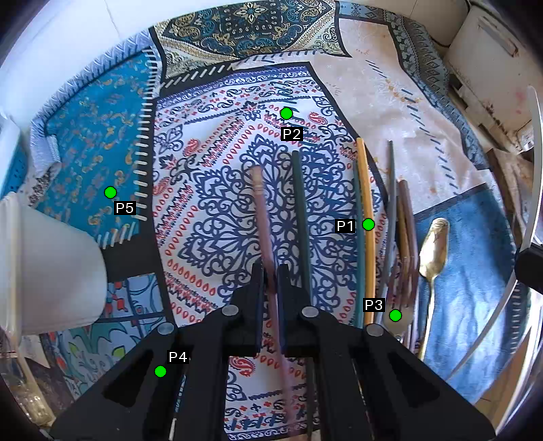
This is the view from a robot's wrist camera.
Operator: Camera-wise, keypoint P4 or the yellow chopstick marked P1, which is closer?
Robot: Keypoint P4
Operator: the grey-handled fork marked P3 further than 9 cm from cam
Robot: Yep
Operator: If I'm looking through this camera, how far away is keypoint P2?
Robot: 16.1 cm
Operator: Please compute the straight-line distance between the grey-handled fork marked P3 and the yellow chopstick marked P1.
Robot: 7.0 cm
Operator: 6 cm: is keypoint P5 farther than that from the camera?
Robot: Yep
